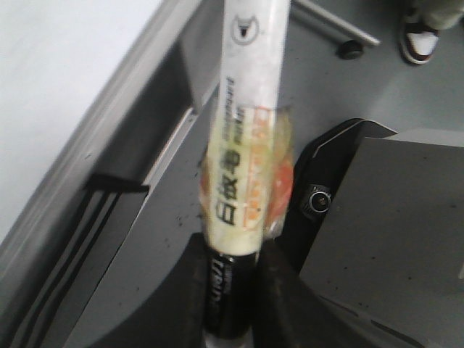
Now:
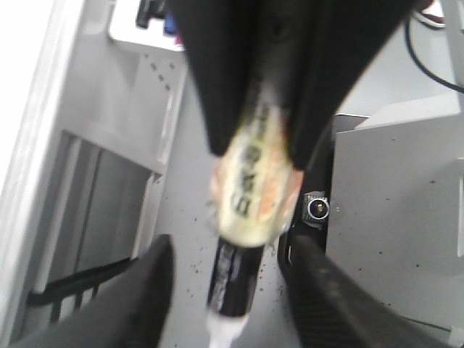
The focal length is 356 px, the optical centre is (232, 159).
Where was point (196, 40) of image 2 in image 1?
moved
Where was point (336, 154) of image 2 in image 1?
[354, 157]
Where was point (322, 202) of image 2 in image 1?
[325, 197]
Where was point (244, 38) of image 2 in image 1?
moved
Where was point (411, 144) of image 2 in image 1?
[441, 167]
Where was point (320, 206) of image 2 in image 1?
[322, 200]
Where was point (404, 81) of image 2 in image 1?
[435, 112]
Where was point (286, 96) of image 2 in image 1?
moved
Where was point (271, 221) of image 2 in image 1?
moved
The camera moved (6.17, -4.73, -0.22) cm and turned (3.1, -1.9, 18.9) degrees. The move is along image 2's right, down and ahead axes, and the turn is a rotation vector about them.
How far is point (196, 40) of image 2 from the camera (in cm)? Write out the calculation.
Same point in image 1: it moved, so can't triangulate
Estimated depth ≈ 7.3 cm
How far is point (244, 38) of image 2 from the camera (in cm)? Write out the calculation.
Same point in image 1: it moved, so can't triangulate
Estimated depth ≈ 7.7 cm
